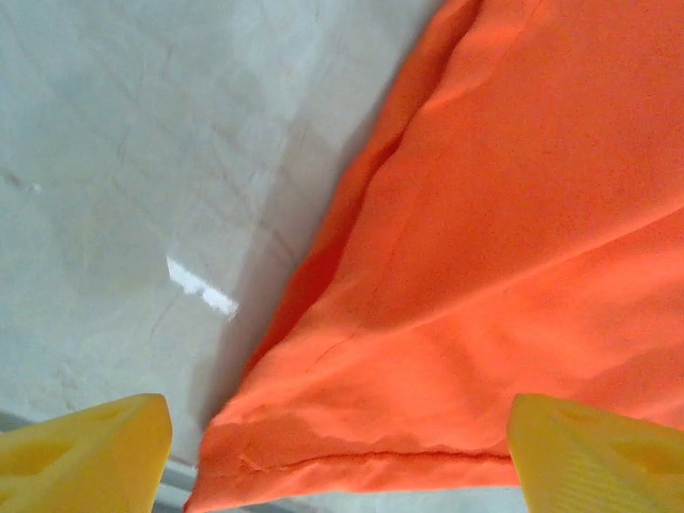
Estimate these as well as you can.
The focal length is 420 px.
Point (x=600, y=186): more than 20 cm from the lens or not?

no

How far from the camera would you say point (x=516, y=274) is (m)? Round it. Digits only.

0.14

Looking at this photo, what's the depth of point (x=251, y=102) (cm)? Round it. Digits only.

10

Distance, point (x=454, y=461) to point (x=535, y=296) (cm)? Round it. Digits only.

9

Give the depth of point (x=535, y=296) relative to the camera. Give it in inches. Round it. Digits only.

7

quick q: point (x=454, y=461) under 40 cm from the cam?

yes

